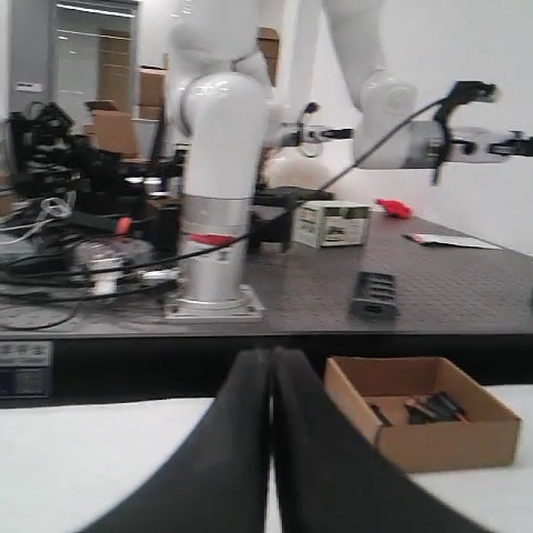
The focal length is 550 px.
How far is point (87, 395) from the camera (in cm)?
65.8
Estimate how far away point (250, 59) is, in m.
0.73
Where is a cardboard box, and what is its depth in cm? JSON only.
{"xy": [324, 222], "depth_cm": 122.4}
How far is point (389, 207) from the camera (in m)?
1.86
